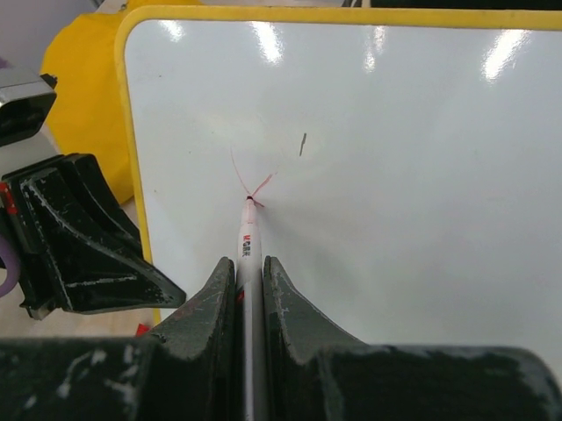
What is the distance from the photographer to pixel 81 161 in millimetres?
251

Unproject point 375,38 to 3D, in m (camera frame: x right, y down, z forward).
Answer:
(0.036, -0.065, 0.145)

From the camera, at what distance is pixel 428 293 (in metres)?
0.185

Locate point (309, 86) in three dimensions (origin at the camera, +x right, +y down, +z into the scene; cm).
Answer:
(1.2, -5.2, 16.1)

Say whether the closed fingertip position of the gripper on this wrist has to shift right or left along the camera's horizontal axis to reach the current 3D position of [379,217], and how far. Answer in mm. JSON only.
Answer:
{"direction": "right", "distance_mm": 56}

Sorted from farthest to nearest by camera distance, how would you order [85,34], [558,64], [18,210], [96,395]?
[85,34] → [18,210] → [558,64] → [96,395]

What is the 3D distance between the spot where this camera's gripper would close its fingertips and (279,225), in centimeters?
5.2

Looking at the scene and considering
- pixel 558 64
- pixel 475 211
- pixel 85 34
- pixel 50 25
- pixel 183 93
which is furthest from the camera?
pixel 50 25

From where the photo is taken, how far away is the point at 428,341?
0.197 metres

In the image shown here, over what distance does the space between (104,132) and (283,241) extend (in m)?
0.340

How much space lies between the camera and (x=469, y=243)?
0.547 ft

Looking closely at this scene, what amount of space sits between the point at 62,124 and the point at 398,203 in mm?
455

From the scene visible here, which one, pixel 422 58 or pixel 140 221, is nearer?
pixel 422 58

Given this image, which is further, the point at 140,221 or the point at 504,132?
the point at 140,221

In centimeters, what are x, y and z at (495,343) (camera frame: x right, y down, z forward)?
(10.2, 6.3, 18.4)

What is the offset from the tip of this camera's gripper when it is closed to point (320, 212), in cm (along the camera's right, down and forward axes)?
(3.0, -2.0, 3.7)

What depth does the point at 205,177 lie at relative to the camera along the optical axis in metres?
0.201

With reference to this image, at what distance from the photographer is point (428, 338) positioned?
0.196 m

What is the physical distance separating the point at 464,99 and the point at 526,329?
109 mm

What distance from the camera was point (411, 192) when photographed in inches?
6.53

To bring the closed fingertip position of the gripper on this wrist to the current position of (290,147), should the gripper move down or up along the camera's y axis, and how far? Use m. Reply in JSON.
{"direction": "up", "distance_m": 0.050}

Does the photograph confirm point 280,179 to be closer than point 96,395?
No

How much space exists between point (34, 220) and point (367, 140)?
200mm

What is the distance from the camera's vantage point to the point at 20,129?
225 mm

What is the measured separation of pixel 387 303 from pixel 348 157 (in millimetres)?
79

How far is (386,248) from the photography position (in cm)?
18.2

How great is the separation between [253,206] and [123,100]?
0.300 ft
